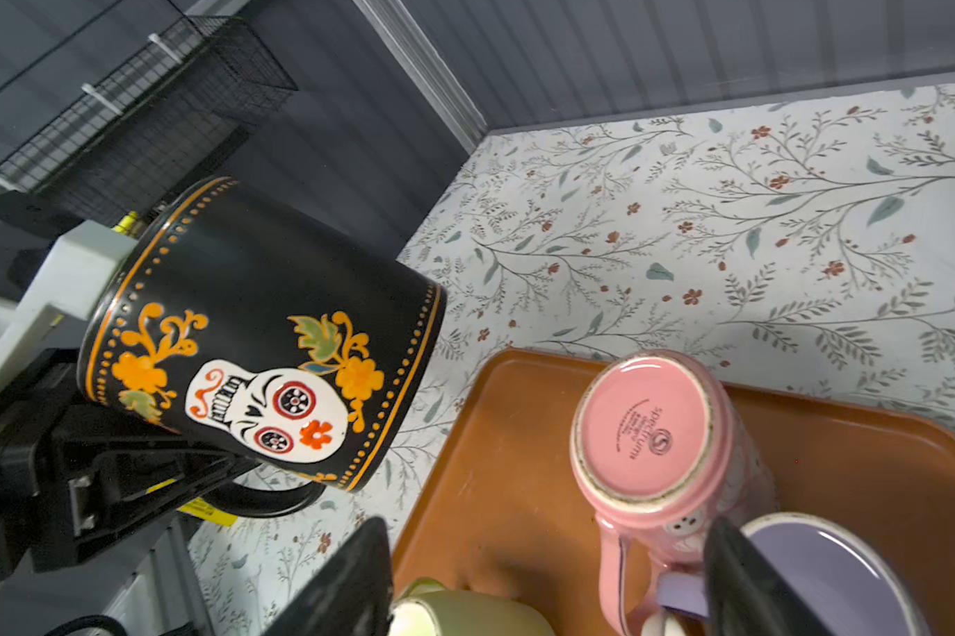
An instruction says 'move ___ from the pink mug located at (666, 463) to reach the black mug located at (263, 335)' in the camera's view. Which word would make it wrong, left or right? Right.
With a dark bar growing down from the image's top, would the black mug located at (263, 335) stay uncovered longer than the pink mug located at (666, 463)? No.
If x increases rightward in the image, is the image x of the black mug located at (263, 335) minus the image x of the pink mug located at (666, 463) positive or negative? Negative.
